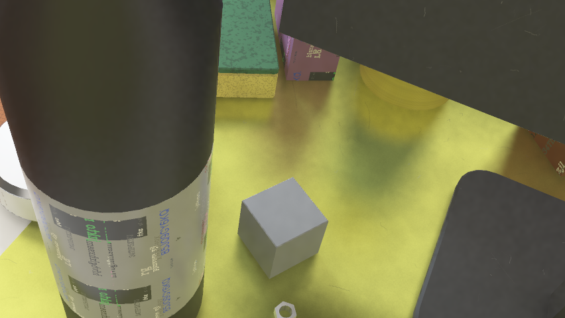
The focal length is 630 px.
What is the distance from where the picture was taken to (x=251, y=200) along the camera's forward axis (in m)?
0.417

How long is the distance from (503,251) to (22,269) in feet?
1.083

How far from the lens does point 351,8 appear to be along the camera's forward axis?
1.135ft

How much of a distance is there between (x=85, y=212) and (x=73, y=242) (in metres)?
0.030

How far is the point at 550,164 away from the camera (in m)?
0.530

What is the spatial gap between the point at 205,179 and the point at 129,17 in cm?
11.1

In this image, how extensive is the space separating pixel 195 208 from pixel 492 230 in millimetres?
258

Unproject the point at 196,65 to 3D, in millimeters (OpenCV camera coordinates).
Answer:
(-31, -33, 227)

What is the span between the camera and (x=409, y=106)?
54.7 centimetres

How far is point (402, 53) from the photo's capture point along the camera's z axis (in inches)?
13.89

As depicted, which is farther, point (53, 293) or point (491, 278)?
point (491, 278)

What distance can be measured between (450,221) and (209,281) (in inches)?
7.14

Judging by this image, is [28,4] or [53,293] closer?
[28,4]

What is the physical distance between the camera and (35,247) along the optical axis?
1.380ft

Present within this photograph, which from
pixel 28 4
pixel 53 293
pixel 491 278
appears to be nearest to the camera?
pixel 28 4

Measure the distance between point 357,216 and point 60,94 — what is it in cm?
29.8

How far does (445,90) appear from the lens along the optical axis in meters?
0.358

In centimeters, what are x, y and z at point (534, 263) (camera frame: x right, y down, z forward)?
(17.9, 7.5, 45.2)

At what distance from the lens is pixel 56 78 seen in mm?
205

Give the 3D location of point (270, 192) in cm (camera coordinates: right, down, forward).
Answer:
(-0.8, 2.3, 42.3)

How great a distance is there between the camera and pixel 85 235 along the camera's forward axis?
27.9 centimetres

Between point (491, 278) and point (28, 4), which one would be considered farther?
point (491, 278)

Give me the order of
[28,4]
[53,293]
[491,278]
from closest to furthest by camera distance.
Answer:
[28,4]
[53,293]
[491,278]
